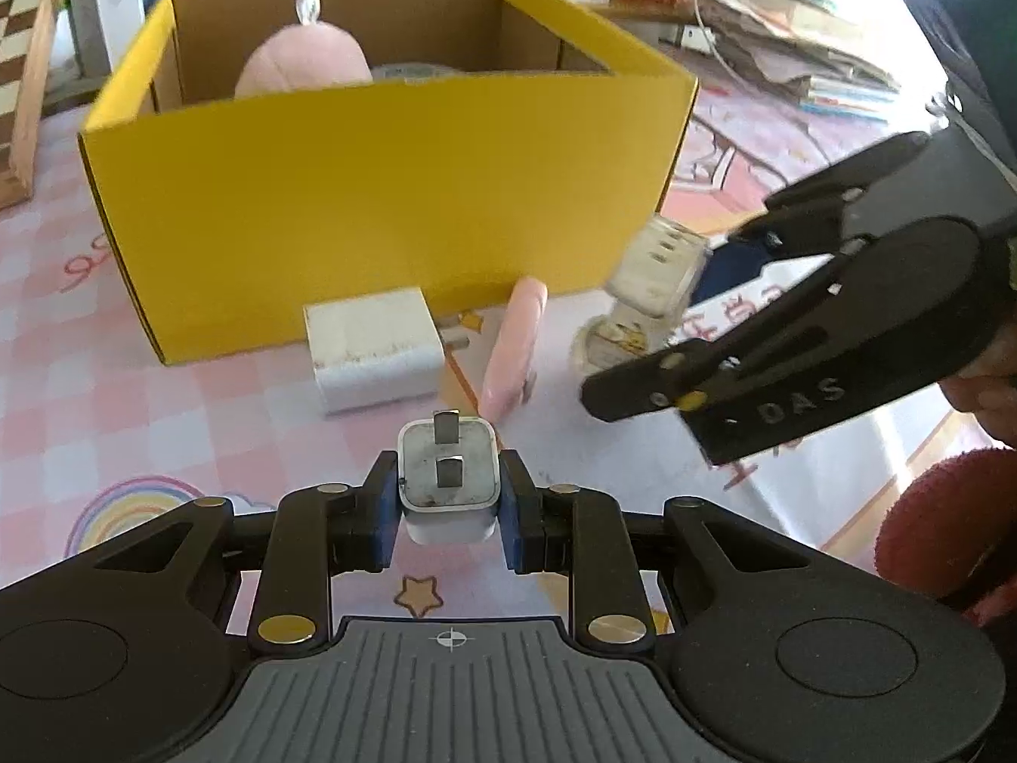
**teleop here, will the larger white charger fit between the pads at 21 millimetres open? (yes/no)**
no

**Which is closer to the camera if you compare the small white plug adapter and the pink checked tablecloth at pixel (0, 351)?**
the small white plug adapter

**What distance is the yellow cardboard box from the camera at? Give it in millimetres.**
203 millimetres

